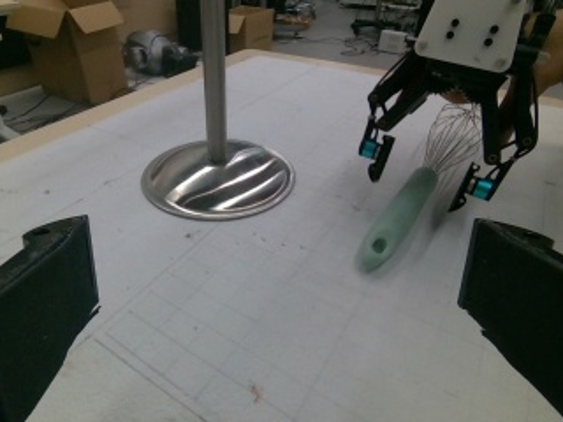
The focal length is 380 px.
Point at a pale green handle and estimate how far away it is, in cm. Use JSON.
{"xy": [387, 232], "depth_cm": 27.2}
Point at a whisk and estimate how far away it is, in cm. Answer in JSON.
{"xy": [453, 145], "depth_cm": 42.8}
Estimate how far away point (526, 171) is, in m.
0.381
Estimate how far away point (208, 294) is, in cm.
25.1
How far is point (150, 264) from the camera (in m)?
0.275
